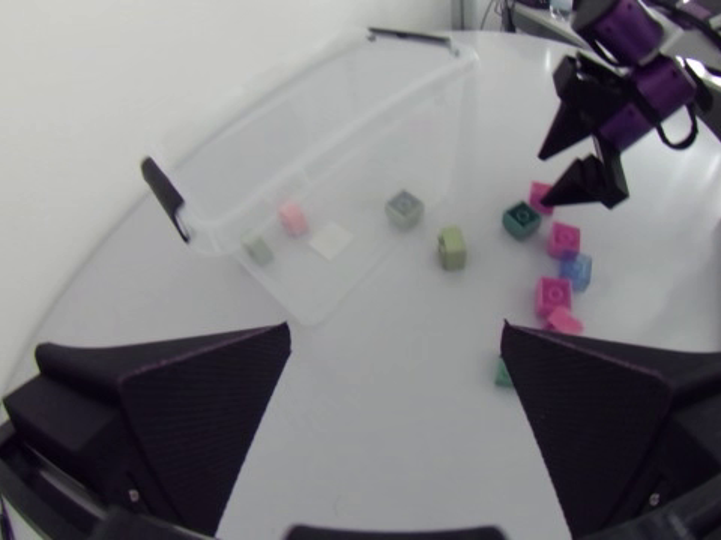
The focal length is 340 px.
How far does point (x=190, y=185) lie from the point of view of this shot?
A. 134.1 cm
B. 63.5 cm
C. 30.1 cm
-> C
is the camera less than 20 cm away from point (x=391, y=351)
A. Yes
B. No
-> B
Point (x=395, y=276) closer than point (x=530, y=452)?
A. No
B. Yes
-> A
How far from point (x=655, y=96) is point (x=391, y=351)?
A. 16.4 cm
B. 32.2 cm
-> B
